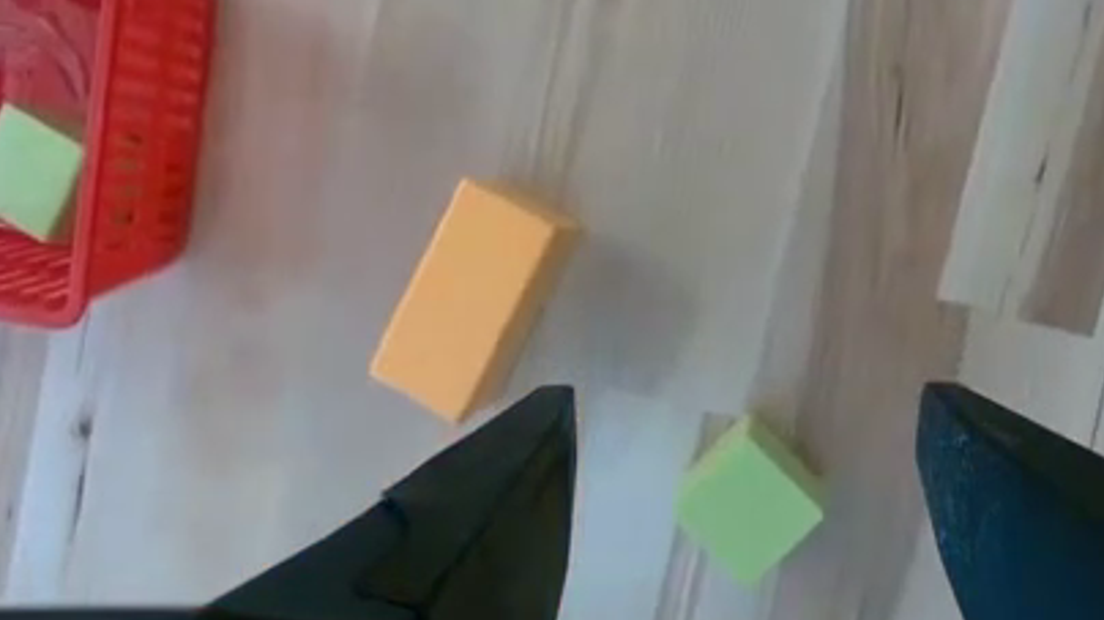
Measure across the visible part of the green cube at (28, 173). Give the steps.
Real span ≈ 3.1 cm
Opposite edges: (5, 221), (52, 126)
Span in pixels = √((52 - 5)² + (221 - 126)²) = 106 px
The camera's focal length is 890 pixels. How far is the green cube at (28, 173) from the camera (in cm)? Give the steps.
Distance = focal length · real span / span in pixels = 890 · 3.1 / 106 = 26.0 cm
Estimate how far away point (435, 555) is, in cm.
6.4
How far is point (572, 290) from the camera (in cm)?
26.3
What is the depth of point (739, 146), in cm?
25.4
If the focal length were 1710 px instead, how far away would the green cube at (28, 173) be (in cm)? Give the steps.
Distance = focal length · real span / span in pixels = 1710 · 3.1 / 106 = 50.0 cm
